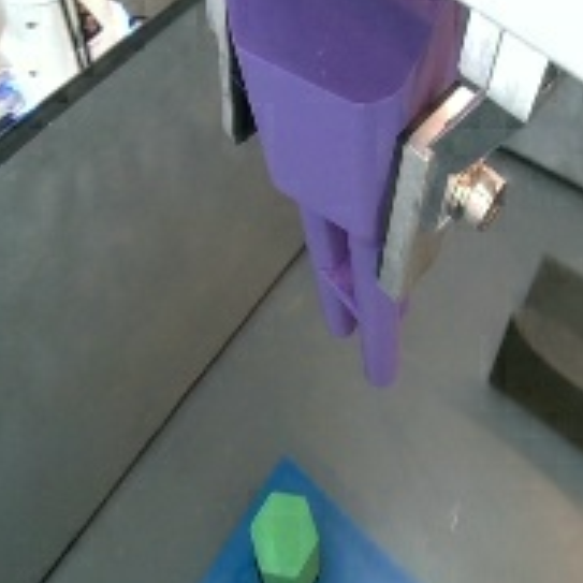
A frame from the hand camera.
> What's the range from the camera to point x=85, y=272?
42 centimeters
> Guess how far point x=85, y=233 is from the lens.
42 centimeters
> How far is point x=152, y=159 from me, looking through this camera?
45 centimeters
